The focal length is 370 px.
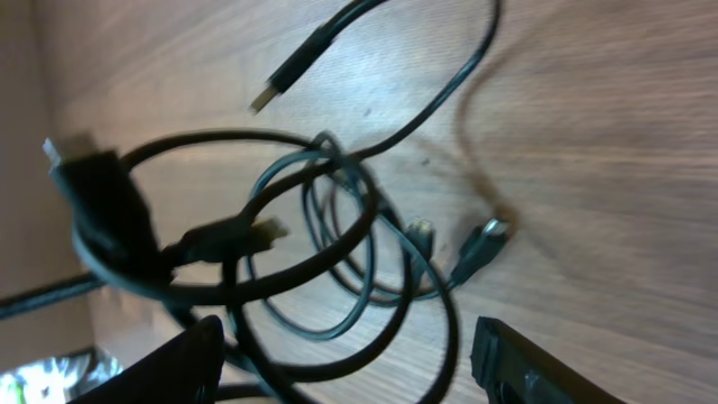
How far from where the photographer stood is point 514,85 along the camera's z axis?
19.9cm

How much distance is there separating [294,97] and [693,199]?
0.852 feet

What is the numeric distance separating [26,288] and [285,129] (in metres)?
0.73

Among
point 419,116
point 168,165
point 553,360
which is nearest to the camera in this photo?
point 553,360

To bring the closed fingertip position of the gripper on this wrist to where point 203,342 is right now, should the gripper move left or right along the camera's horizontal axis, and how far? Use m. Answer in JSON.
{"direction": "left", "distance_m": 0.033}

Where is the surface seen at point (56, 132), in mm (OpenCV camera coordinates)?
(-588, -134, 709)

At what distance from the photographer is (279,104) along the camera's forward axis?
31.2cm

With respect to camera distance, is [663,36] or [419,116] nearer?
[663,36]

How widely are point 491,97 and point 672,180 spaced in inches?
3.69

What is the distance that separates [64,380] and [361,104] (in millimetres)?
1320

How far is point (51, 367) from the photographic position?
1.04m

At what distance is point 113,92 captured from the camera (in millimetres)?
517

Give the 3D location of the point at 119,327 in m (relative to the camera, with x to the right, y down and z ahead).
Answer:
(-0.442, 0.236, 0.676)

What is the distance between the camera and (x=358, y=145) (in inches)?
10.61

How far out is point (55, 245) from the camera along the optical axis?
728 millimetres

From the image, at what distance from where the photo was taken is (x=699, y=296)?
0.17 m

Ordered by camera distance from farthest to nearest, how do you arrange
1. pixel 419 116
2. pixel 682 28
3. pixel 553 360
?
pixel 419 116, pixel 682 28, pixel 553 360

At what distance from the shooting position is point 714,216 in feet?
0.52

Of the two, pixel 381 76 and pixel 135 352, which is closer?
pixel 381 76

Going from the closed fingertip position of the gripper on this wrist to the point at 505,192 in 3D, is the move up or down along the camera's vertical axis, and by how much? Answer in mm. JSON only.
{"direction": "up", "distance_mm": 40}

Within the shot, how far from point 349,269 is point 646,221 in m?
0.19

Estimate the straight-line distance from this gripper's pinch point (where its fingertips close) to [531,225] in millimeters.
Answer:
151

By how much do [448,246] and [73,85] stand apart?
27.22 inches

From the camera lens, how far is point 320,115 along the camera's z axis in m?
0.29

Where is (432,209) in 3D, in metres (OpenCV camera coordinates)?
(0.051, 0.005, 0.241)

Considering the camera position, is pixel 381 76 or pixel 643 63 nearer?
pixel 643 63

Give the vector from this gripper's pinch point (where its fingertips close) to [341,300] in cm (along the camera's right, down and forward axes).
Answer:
(-1.1, 4.9, 21.2)
